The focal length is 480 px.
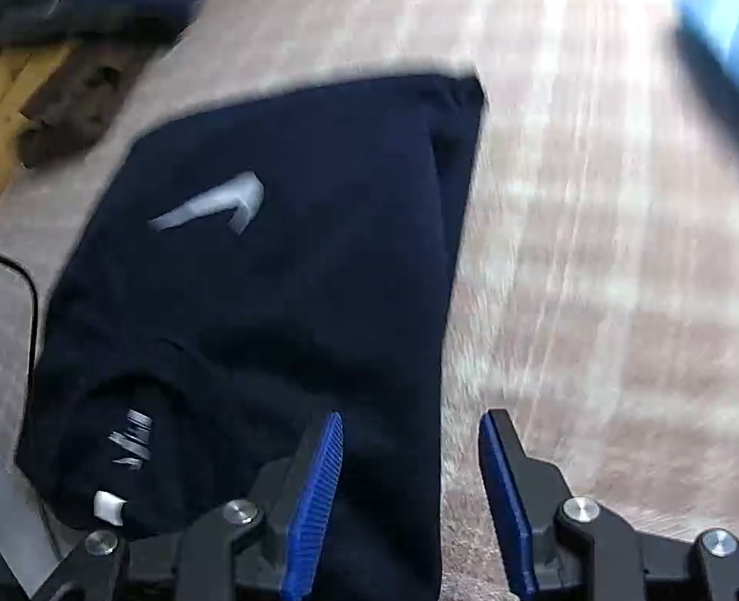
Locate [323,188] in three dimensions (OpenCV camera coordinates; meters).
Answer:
(-0.020, -0.047, 0.197)

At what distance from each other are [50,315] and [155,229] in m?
0.11

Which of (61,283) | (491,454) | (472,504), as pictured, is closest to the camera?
(491,454)

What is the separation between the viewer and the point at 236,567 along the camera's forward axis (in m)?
0.07

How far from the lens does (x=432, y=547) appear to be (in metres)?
0.14

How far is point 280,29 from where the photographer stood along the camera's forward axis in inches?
13.01

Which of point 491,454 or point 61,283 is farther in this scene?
point 61,283

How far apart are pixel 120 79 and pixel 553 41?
0.39 m

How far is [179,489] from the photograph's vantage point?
180 mm

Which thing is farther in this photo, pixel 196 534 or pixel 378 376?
pixel 378 376

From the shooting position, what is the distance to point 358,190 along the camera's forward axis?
18.9cm

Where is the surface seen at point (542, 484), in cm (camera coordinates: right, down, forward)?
(3.3, 3.6, 8.3)

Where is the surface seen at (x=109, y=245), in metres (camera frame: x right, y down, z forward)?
(-0.156, -0.033, 0.253)

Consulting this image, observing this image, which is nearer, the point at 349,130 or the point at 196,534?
the point at 196,534

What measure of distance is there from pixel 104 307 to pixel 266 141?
12.9cm

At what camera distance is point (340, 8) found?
0.999 feet

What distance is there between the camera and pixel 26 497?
267mm

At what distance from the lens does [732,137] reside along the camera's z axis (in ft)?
0.49

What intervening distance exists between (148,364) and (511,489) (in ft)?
0.59

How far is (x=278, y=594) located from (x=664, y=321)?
14.5 cm

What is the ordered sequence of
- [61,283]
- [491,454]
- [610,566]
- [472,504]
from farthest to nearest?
1. [61,283]
2. [472,504]
3. [491,454]
4. [610,566]

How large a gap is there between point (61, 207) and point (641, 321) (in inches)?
19.58

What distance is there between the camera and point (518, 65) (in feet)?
0.70
